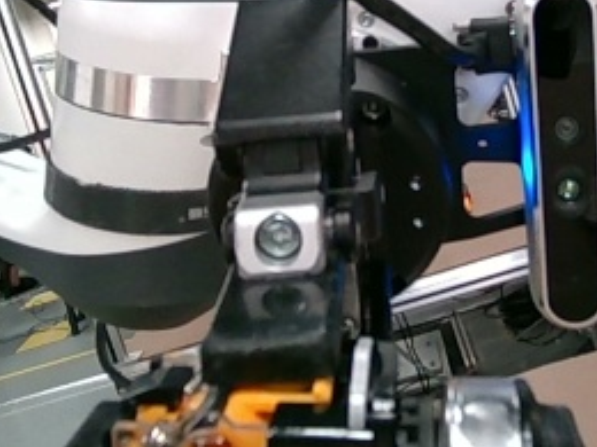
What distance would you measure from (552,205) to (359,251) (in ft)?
0.245

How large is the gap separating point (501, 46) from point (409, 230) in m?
0.058

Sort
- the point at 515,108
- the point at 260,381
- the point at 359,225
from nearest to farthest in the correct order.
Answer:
the point at 260,381
the point at 359,225
the point at 515,108

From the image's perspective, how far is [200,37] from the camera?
0.298m

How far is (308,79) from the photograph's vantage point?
0.175m

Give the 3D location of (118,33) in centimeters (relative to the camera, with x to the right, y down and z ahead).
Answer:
(-6.1, -6.5, 30.6)

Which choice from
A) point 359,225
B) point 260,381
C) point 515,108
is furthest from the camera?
point 515,108

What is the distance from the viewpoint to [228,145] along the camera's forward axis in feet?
0.548

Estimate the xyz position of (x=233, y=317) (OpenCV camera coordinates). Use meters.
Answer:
(-0.010, 0.015, 0.150)

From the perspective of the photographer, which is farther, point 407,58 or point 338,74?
point 407,58

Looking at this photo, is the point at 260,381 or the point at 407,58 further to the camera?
the point at 407,58

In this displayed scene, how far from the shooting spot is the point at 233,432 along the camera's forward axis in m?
0.133

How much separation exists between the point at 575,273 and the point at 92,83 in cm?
18.2

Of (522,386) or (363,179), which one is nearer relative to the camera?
(522,386)

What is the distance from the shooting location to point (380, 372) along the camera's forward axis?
5.77 inches

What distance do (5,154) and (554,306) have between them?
10.49 inches

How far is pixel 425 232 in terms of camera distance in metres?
0.255

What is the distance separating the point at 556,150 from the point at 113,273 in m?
0.190

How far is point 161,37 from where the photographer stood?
11.85 inches

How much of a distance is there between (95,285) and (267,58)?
7.61 inches

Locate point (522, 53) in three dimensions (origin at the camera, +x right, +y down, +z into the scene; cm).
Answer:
(5.8, -4.4, 22.4)

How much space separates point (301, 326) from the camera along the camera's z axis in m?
0.145

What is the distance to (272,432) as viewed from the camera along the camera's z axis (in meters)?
0.133
